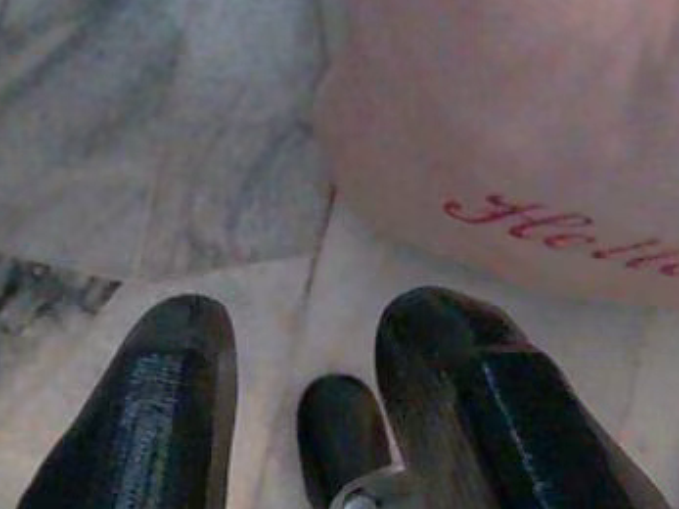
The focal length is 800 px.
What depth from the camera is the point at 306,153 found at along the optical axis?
0.65 metres

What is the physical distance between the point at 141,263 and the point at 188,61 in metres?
0.17

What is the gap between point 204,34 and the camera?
2.166 feet

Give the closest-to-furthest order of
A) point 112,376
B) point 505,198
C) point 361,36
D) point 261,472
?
1. point 112,376
2. point 361,36
3. point 505,198
4. point 261,472

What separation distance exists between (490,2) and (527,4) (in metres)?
0.01

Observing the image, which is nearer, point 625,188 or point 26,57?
point 625,188

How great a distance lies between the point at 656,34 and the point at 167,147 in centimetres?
41.4

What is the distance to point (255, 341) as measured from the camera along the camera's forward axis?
0.64 metres

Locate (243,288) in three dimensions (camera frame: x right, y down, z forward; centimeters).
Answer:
(-7.9, 2.8, 64.5)

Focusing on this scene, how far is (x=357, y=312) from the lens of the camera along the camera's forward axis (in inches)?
25.42

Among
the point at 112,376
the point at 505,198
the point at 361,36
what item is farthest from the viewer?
the point at 505,198

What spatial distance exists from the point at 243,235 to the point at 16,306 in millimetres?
199

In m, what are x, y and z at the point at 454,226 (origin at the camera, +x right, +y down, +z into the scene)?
(0.067, -0.017, 0.482)

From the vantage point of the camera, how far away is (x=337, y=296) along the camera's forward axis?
0.65m

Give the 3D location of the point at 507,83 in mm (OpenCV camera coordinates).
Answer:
(72, -74, 355)

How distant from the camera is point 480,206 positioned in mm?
446

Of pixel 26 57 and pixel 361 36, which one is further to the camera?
pixel 26 57

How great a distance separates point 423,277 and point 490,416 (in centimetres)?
58.2

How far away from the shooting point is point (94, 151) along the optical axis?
650 millimetres

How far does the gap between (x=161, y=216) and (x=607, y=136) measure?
0.38 m

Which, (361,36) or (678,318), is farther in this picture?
(678,318)

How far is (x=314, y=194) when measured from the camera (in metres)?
0.65

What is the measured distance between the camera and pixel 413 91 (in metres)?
0.38
